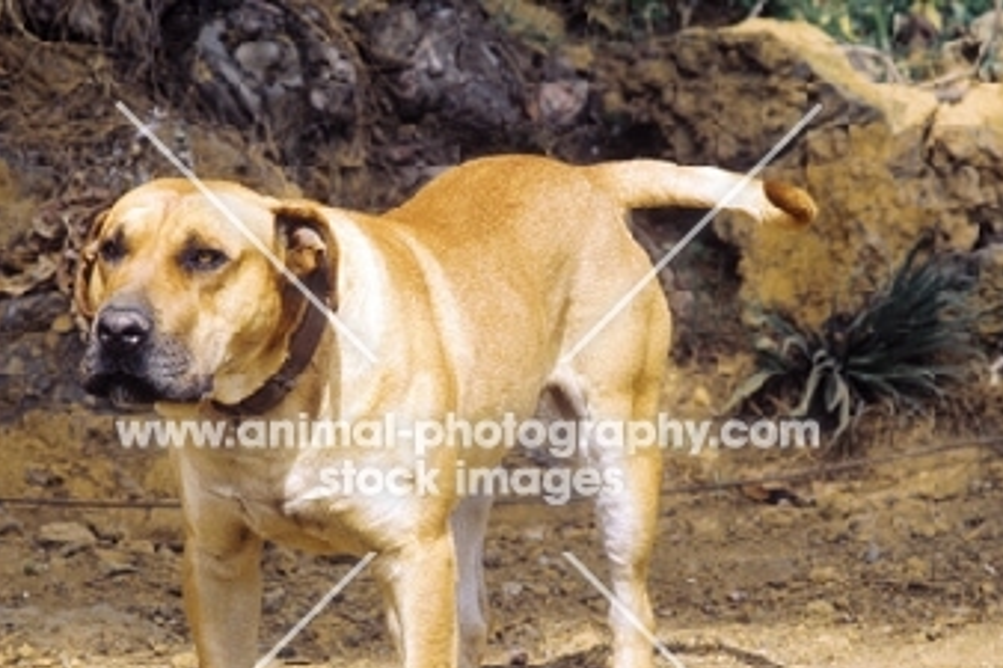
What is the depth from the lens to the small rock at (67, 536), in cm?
795.3
